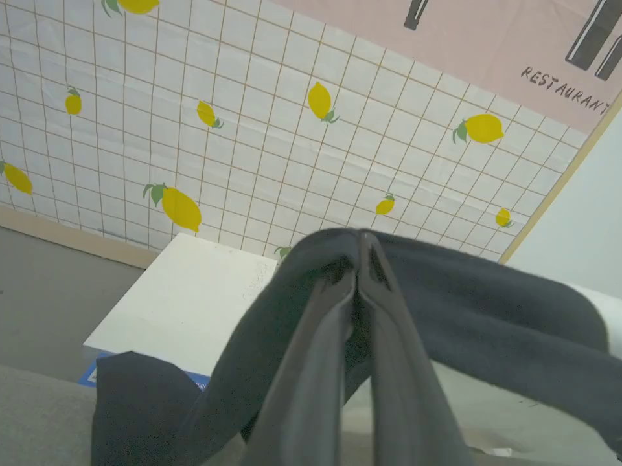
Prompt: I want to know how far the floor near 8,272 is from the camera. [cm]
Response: The floor near 8,272 sits about 67.0 centimeters away.

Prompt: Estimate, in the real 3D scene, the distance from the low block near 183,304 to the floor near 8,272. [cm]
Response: It comes to 40.7 centimeters.

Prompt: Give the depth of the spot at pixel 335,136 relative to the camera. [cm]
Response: 53.7 centimeters, roughly.

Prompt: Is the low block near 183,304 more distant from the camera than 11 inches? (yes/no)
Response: yes

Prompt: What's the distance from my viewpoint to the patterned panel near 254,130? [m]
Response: I'd estimate 0.549 meters.

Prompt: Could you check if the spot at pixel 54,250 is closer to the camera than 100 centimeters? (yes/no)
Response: yes

